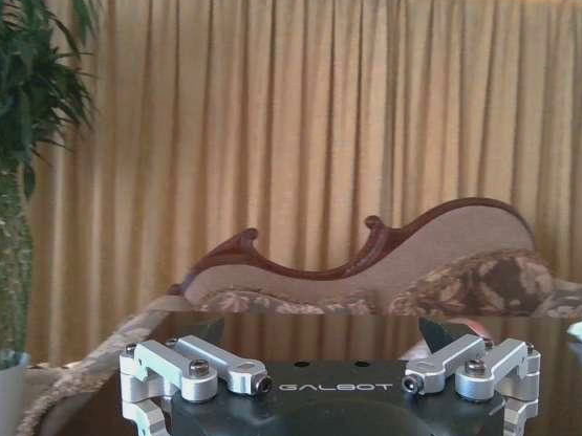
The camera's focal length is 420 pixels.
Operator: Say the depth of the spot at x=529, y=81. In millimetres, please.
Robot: roughly 2513 mm
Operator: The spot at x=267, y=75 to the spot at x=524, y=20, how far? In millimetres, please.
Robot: roughly 1626 mm
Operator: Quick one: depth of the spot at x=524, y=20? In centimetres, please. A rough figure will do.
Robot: roughly 251 cm
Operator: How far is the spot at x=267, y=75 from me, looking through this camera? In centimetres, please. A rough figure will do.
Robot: roughly 236 cm
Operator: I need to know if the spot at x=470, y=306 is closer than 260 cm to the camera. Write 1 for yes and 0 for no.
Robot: 1
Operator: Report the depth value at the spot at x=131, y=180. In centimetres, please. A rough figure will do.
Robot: roughly 232 cm
